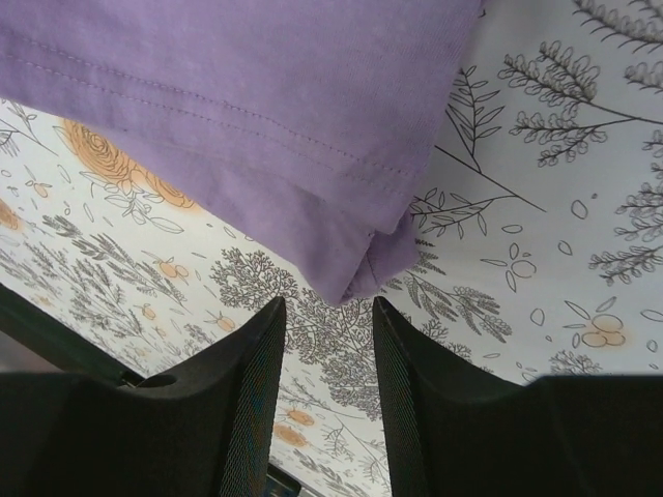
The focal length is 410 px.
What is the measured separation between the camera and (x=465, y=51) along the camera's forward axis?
112mm

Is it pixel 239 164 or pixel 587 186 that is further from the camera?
pixel 239 164

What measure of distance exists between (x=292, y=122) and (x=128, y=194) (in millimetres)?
122

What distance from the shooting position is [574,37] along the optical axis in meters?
0.10

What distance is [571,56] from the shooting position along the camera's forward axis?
0.339 feet

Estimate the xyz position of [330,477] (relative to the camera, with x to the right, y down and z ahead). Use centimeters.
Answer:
(-0.1, 18.8, 33.8)

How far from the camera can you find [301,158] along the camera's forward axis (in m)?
0.13

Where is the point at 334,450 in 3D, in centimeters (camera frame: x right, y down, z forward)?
(0.2, 14.8, 30.3)

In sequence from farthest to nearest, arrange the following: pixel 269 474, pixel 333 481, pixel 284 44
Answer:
1. pixel 269 474
2. pixel 333 481
3. pixel 284 44

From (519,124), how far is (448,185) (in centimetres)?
2.9

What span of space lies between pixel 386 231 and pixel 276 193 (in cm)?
4.2

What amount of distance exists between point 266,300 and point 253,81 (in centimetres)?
12.2

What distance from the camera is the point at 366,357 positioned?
21.6 centimetres

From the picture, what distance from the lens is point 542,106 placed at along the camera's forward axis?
113 millimetres

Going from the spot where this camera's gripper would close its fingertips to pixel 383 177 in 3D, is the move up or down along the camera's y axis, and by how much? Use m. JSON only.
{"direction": "up", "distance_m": 0.043}

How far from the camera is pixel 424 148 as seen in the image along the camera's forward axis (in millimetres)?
117

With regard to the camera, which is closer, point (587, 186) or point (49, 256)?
point (587, 186)

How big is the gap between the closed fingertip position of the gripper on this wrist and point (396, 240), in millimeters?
35

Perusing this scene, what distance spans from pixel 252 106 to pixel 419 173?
58 millimetres

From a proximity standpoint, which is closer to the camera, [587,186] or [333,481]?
[587,186]

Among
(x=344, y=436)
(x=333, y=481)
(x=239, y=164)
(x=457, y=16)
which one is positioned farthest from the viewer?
(x=333, y=481)

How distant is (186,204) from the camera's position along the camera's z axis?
19.6cm

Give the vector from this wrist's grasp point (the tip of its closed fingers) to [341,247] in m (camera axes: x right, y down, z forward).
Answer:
(0.005, -0.021, 0.002)

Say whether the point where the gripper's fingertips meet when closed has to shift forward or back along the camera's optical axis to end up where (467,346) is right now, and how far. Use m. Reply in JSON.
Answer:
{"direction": "forward", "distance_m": 0.033}

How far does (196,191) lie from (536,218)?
0.12 m

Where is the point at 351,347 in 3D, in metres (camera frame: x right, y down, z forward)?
(0.010, 0.050, 0.215)

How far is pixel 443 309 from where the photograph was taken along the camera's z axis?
17.3 cm
